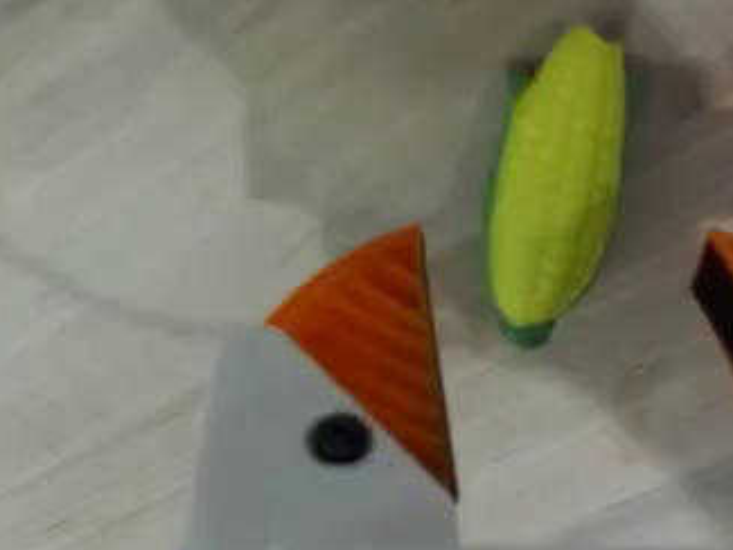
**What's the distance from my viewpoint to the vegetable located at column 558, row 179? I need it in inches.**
8.2 in

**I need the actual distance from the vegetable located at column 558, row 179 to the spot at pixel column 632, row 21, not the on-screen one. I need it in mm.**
47 mm

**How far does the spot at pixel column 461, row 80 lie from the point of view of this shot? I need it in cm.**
22.3 cm

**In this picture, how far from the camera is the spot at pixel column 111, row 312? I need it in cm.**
25.9 cm

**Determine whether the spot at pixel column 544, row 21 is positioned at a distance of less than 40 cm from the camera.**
Yes

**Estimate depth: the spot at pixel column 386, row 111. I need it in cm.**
22.7 cm

